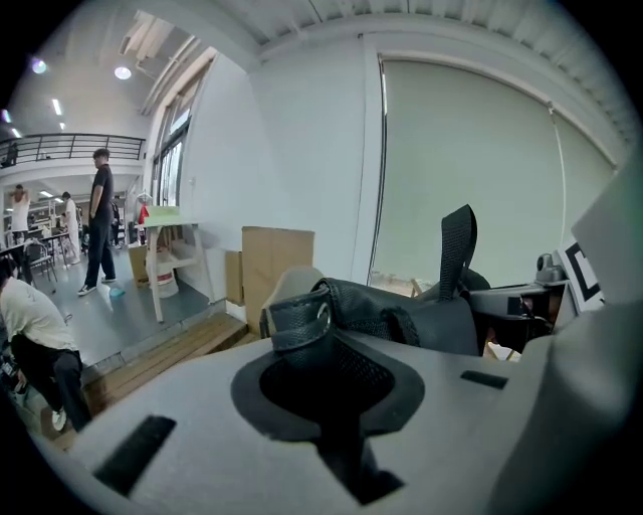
Q: Which is nearer in depth, point (223, 301) or point (335, 191)?
A: point (335, 191)
Q: Which is nearer in depth, point (191, 237) or point (293, 168)?
A: point (293, 168)
Q: depth of point (215, 133)
(in cm)
A: 111 centimetres
